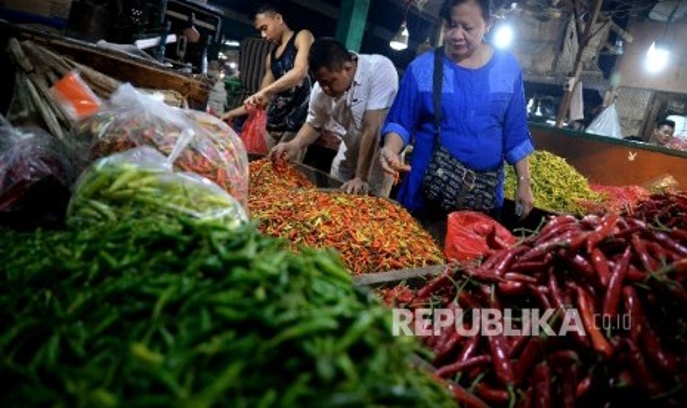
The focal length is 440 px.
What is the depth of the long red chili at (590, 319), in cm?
204.7
